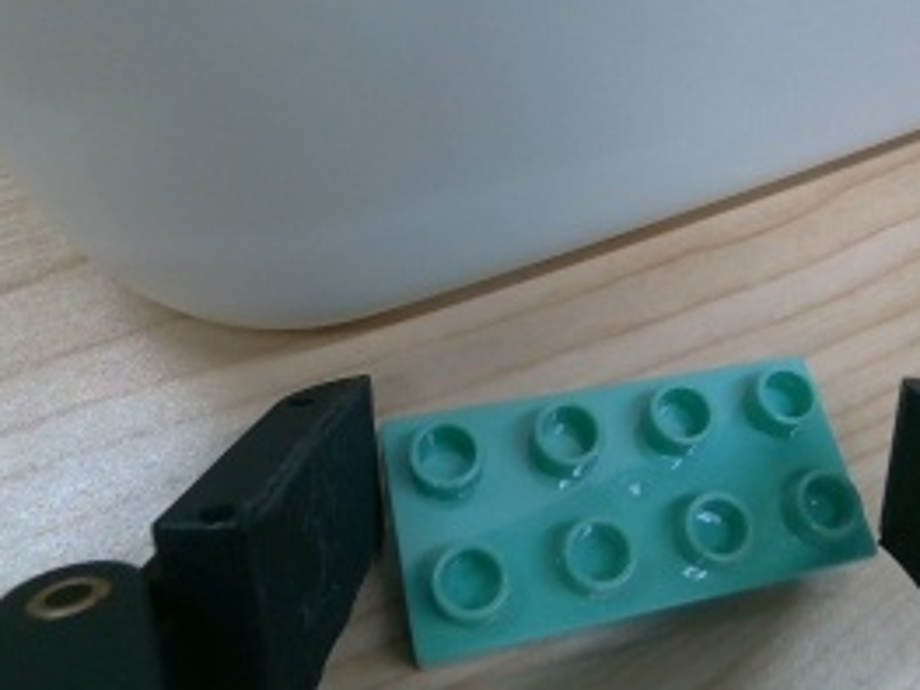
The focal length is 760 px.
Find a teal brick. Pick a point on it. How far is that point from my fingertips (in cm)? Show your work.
Where the fingertips would meet: pixel (625, 436), depth ~ 11.4 cm
Teal brick: pixel (599, 506), depth ~ 10.1 cm
Forward = object depth - fingertip depth = 10.1 - 11.4 = -1.3 cm
Right of the fingertips ~ -0.4 cm
Down from the fingertips ~ 0.8 cm
Total distance = sqrt(forward**2 + right**2 + down**2) = sqrt((-1.3)**2 + (-0.4)**2 + 0.8**2) = 1.6 cm
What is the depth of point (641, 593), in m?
0.097
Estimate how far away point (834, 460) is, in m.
0.110
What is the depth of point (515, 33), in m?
0.070
